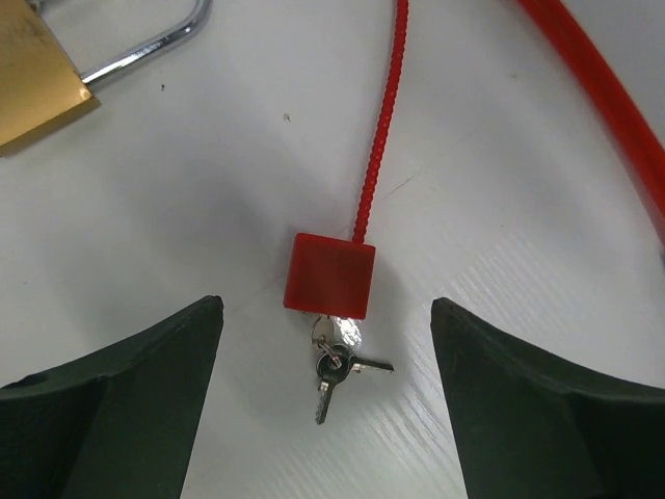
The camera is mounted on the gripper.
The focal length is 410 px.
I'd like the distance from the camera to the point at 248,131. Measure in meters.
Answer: 0.18
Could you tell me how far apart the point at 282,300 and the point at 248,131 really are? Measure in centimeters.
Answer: 8
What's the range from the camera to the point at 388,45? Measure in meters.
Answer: 0.19
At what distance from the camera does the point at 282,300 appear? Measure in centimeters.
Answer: 17
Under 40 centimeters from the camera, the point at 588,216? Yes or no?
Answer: yes
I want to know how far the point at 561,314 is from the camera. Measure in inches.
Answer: 7
